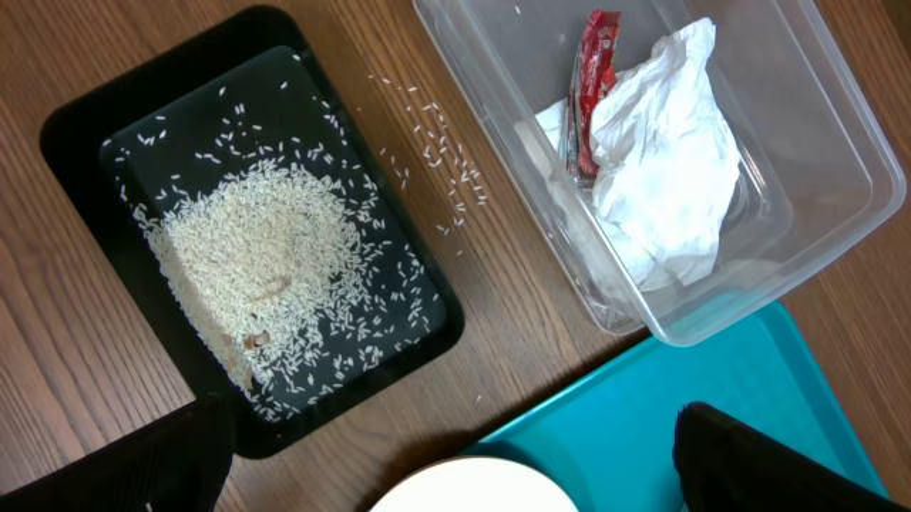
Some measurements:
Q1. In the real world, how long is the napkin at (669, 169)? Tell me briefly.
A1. I'd put the napkin at (669, 169) at 165 millimetres.

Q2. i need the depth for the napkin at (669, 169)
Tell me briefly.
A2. That's 327 millimetres.

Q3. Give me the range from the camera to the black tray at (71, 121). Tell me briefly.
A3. 306 millimetres.

